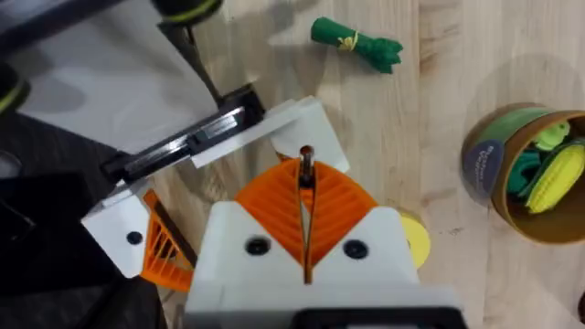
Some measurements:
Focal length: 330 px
Query: Find the depth of the holder at x=519, y=187. [inches] Round it. Number only.
Result: 15
Query: Determine whether point x=495, y=57 or the screw at x=306, y=169 is closer to the camera.
Result: screw at x=306, y=169
Query: the depth at point x=542, y=245 in inches? Round it. Number only.
Result: 18
Query: What distance separates point x=540, y=118 from the camera in inches? Round it. Number only.
Result: 13
Query: I'm trying to tell which is farther from the camera, point x=300, y=56 or point x=96, y=161.
Result: point x=96, y=161
Query: Say the depth of point x=266, y=207. [inches] Round it. Number only.
Result: 6
Query: Measure the straight-line distance from the holder at x=519, y=187 to the screw at x=306, y=169. [inches] Round it. Number only.
Result: 12
